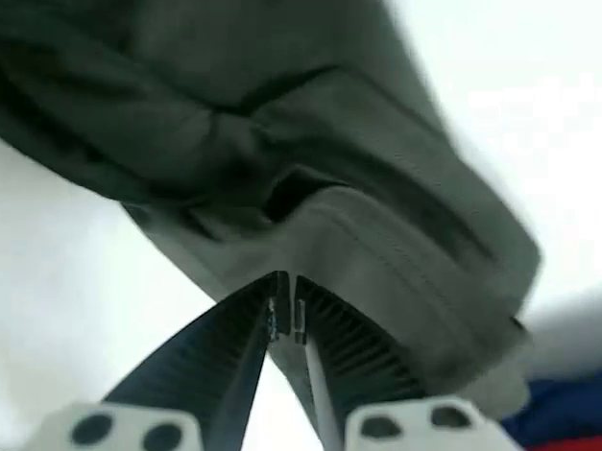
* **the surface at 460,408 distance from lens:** 7.6 centimeters.
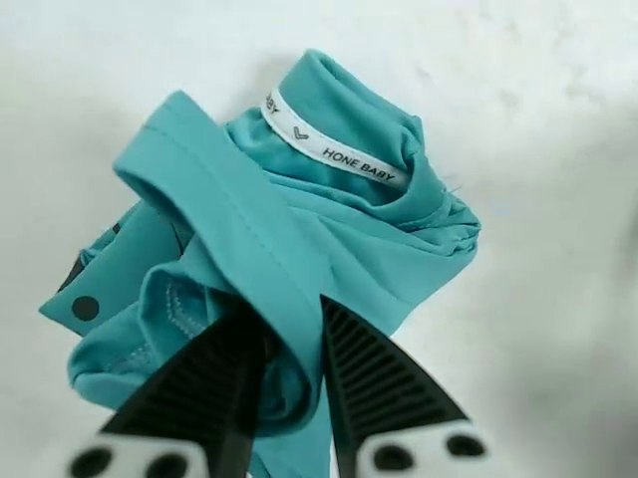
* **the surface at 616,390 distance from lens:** 21.5 centimeters.
